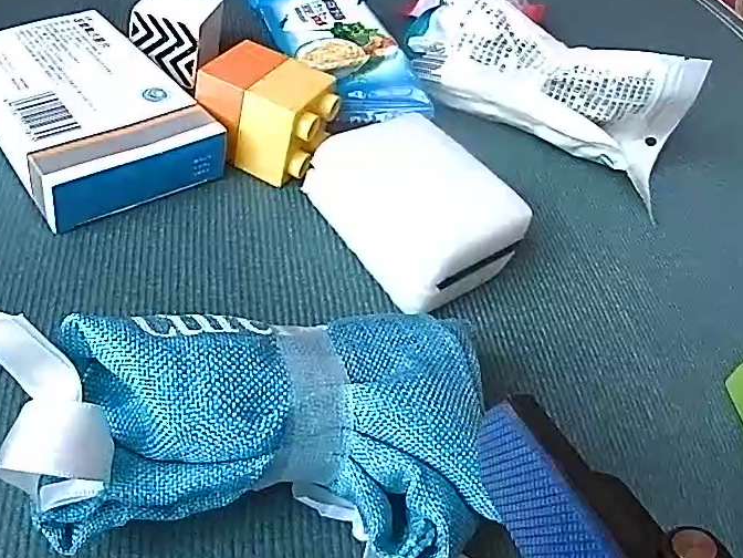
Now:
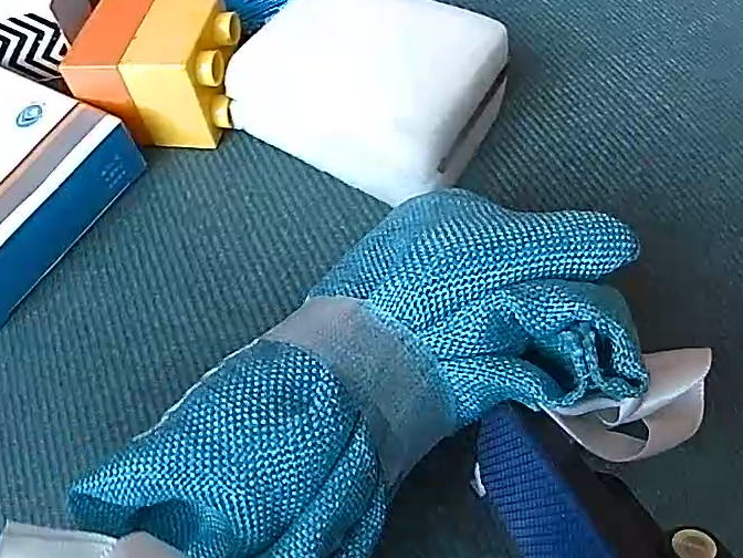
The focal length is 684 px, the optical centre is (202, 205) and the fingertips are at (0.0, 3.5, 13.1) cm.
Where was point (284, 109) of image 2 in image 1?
[349, 192]
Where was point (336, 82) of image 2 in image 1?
[397, 182]
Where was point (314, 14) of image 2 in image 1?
[399, 137]
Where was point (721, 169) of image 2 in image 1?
[641, 362]
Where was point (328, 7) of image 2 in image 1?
[411, 137]
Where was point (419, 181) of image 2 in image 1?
[420, 288]
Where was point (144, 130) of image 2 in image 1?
[234, 148]
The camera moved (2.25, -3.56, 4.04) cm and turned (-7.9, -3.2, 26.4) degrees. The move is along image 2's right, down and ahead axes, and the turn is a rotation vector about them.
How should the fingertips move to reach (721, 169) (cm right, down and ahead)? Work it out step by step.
In image 1: (641, 362)
Lens distortion: significant, but it mostly cancels in the depth
With the camera's turn undone = (641, 362) rotated by (7.9, 3.2, -26.4) degrees = (699, 46)
Parallax in y = 46 - 169 = -123 px
Pixels from centre = 46 - 205 = -159 px
Depth = (focal length × move down - pixels from centre × move ahead) / parallax = (684 × (-3.56) - (-159) × 4.04) / (-123) = (-2435.04 - (-642.36)) / (-123) = -1792.68 / (-123) = 14.6 cm
Right of the camera ≈ 14.1 cm
Down from the camera ≈ -1.0 cm
From the fingertips = (right, down, depth) - fingertips = (14.1, -1.0, 14.6) - (0.0, 3.5, 13.1) = (14.1, -4.5, 1.5) cm
Is that point where the fingertips would close? no
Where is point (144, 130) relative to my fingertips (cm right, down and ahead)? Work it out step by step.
In image 1: (234, 148)
Lens distortion: small
With the camera's turn undone = (234, 148) rotated by (7.9, 3.2, -26.4) degrees = (221, 37)
Parallax in y = 37 - 130 = -93 px
Pixels from centre = 37 - 205 = -168 px
Depth = (focal length × move down - pixels from centre × move ahead) / parallax = (684 × (-3.56) - (-168) × 4.04) / (-93) = (-2435.04 - (-678.72)) / (-93) = -1756.32 / (-93) = 18.9 cm
Right of the camera = (x - centre x) × depth / focal length = (144 - 202) × 18.9 / 684 = -1.6 cm
Down from the camera = (y - centre y) × depth / focal length = (130 - 205) × 18.9 / 684 = -2.1 cm
From the fingertips = (right, down, depth) - fingertips = (-1.6, -2.1, 18.9) - (0.0, 3.5, 13.1) = (-1.6, -5.6, 5.8) cm
Is that point where the fingertips would close? no
